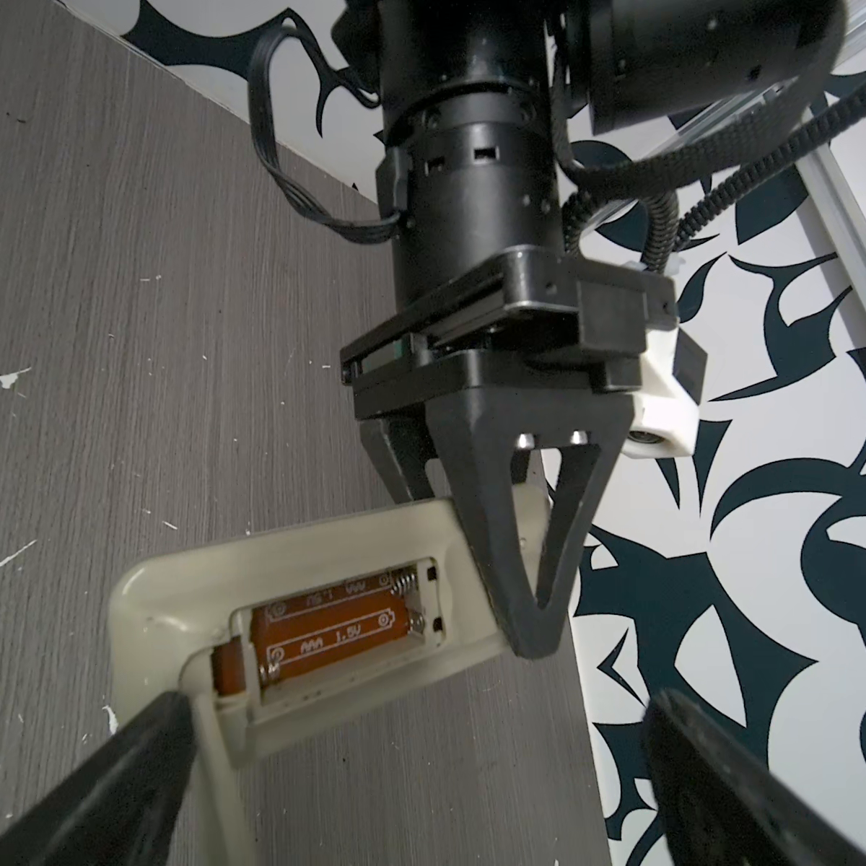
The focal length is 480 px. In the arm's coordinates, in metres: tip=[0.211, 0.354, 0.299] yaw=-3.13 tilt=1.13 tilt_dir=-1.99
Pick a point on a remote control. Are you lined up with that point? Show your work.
Remote control: at (331, 554)
Spot straight below the gripper: (319, 716)
Error right in the image ≈ -0.006 m (measured parallel to the ground, though from here the point appears right of the landing spot)
Error up in the image ≈ 0.034 m
Image right, in the arm's axes = (cos(yaw), sin(yaw)) = (cos(-3.13), sin(-3.13)) = (-1.000, -0.012)
Image up, in the arm's axes = (-sin(yaw), cos(yaw)) = (0.012, -1.000)
Move = error right × image right + error up × image up = -0.006 × (-1.000, -0.012) + 0.034 × (0.012, -1.000) = (0.006, -0.034) m
Goal = tip + move = (0.211, 0.354) + (0.006, -0.034) = (0.217, 0.320) m
Length of the move = √(0.006² + (-0.034)²) = 0.035 m
Lined up (within 0.02 m)? 0.035 ≥ 0.02, so no
